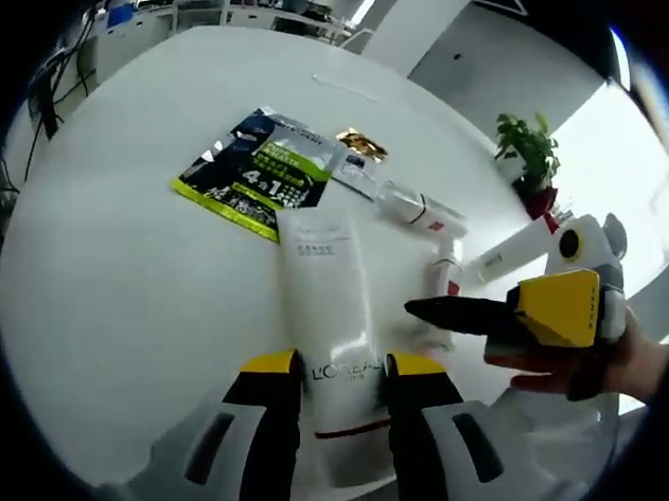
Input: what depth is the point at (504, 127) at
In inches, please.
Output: 26.4
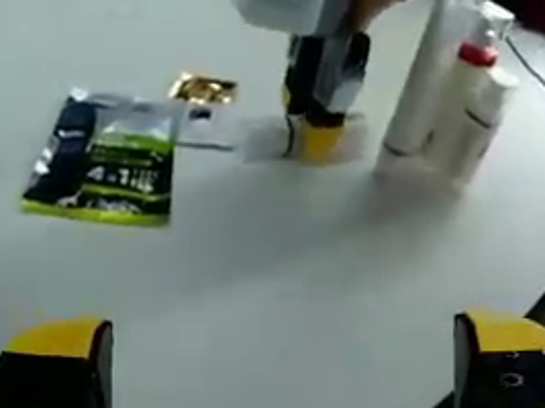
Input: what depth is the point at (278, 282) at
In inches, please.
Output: 11.5
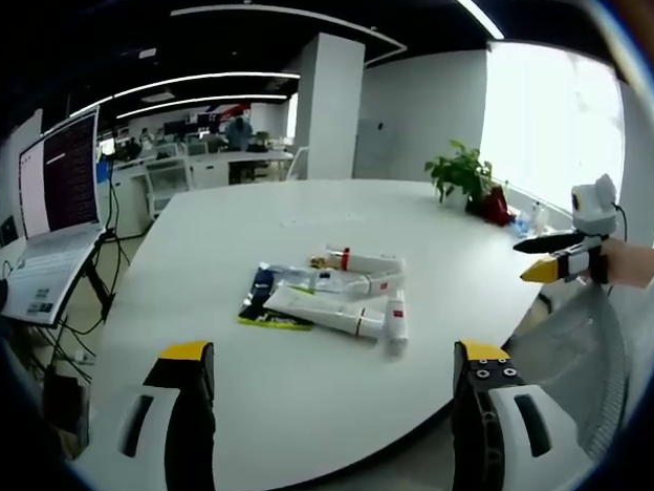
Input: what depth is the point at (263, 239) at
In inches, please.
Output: 22.3
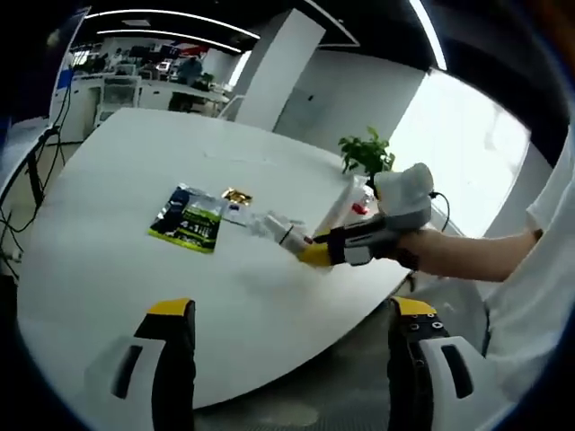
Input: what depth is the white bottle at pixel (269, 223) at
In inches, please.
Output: 10.6
